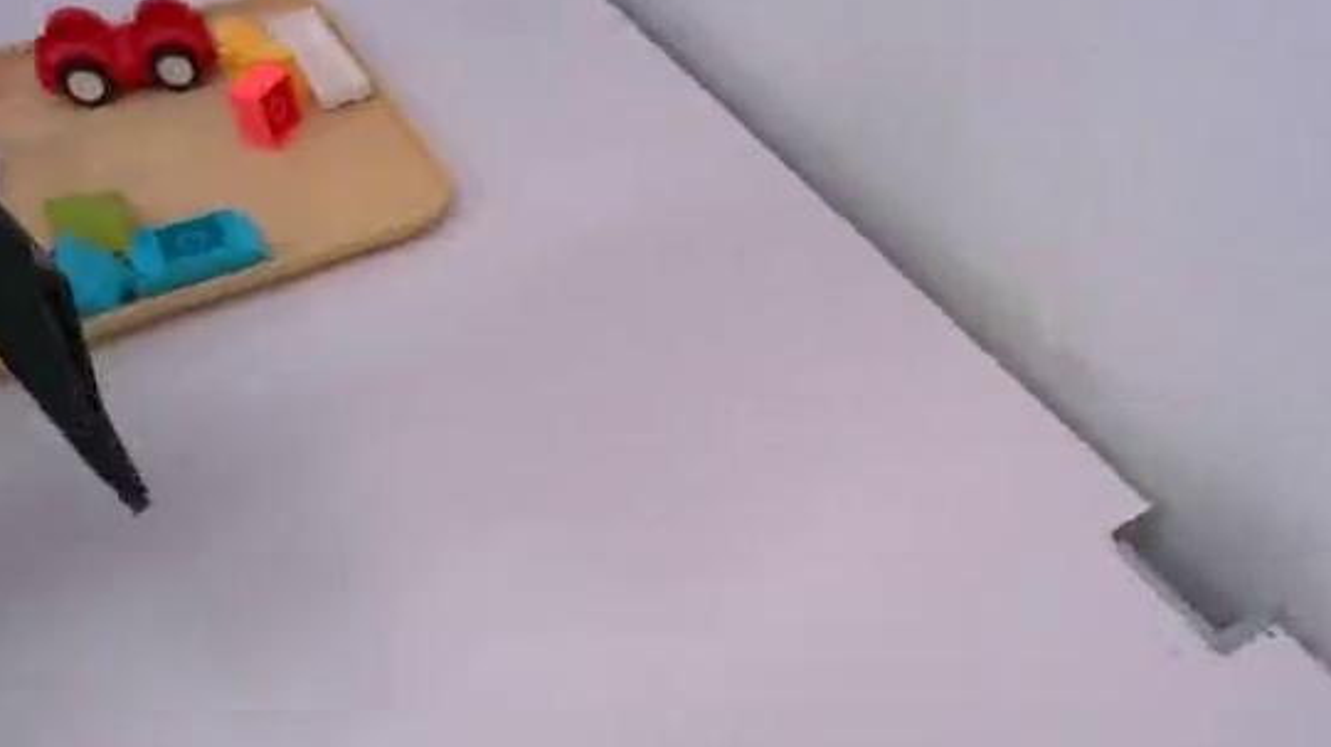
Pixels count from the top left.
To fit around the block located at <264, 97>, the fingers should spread 3.2 centimeters.
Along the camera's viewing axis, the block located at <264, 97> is 52.2 centimeters out.
